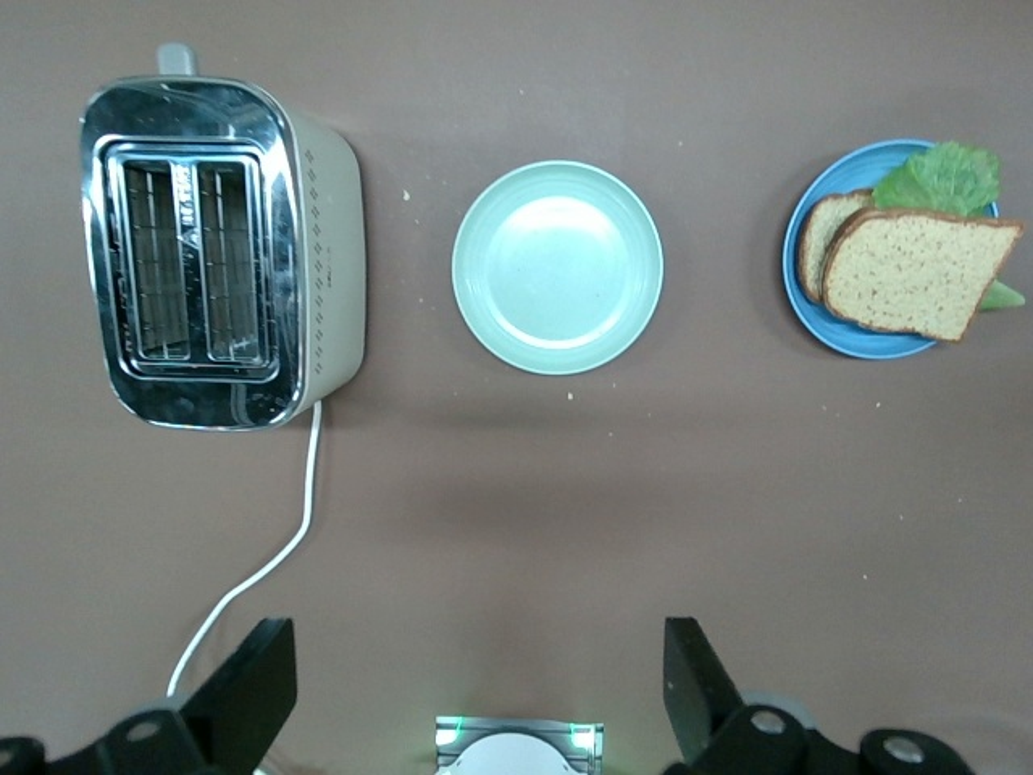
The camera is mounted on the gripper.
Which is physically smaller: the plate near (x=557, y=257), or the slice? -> The slice.
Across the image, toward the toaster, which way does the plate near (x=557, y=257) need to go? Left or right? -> Left.
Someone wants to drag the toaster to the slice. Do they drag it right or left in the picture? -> Right.
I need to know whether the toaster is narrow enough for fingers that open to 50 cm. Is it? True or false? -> True.
